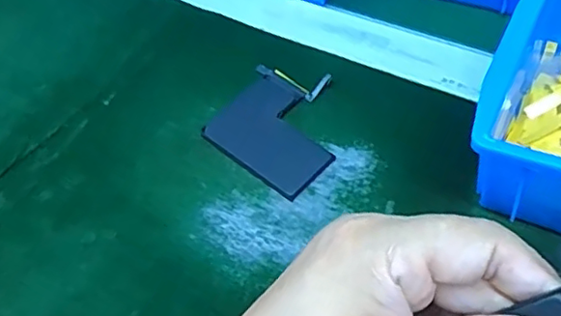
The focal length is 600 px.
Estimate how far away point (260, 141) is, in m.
0.358
